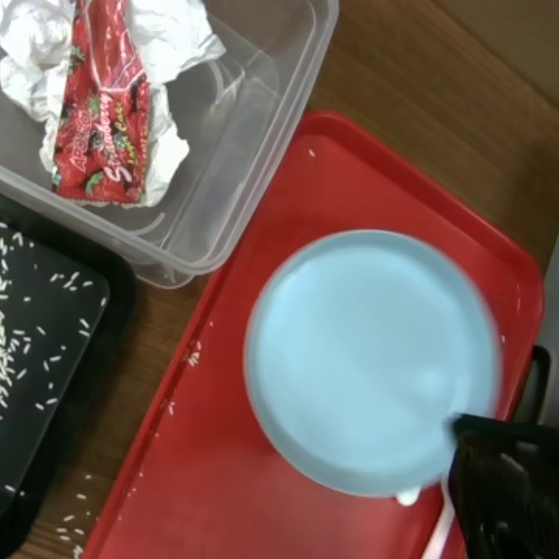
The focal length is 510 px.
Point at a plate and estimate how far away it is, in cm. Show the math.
Pixel: (373, 348)
Opposite edges: (290, 462), (448, 258)
Span in pixels = √((448 − 290)² + (462 − 258)²) = 258 px
Physical span ≈ 18.7 cm
Distance from the camera = focal length × physical span ÷ span in pixels = 510 × 18.7 ÷ 258 = 37.0 cm
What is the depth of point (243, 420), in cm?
36.2
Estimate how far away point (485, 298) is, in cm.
44.6
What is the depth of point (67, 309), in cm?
32.1
